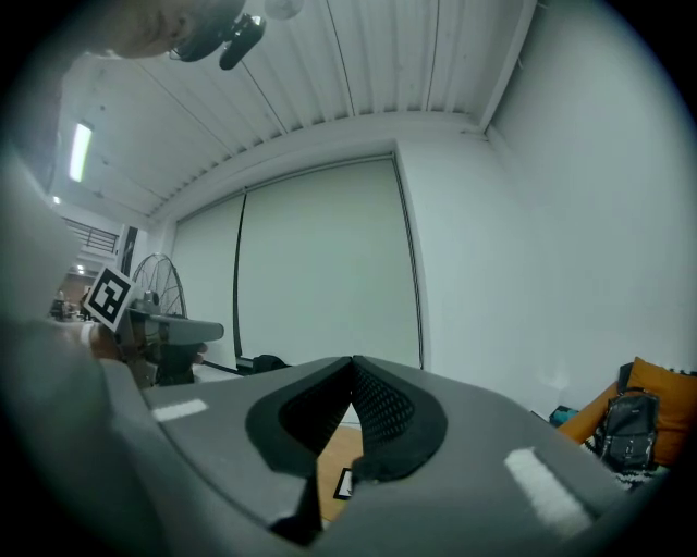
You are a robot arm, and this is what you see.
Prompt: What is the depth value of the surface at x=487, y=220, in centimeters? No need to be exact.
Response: 96 centimeters

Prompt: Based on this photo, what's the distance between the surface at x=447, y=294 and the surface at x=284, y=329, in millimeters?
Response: 1297 millimeters

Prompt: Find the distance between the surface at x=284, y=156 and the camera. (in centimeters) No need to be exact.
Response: 137 centimeters

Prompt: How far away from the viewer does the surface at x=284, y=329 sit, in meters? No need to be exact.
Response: 1.35 meters

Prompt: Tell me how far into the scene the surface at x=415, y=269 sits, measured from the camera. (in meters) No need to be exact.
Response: 1.22 meters

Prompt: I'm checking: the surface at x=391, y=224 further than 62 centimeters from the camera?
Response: Yes

